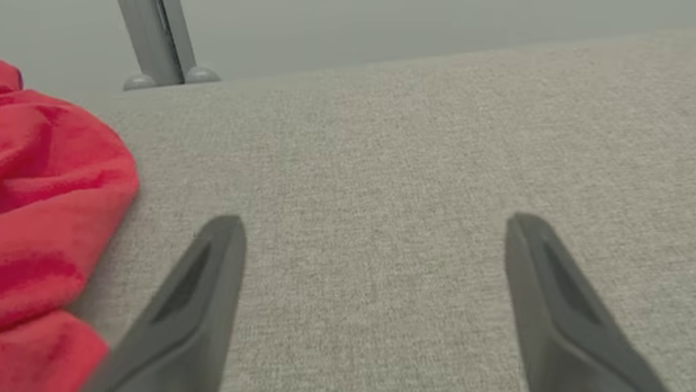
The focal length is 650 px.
Looking through the camera, the spot at x=336, y=146 is about 29.8 cm away.
Seen from the camera, the spot at x=452, y=0 lies at a depth of 69.0 cm.
The distance from the spot at x=75, y=359 to the spot at x=452, y=0 is 60.8 cm.
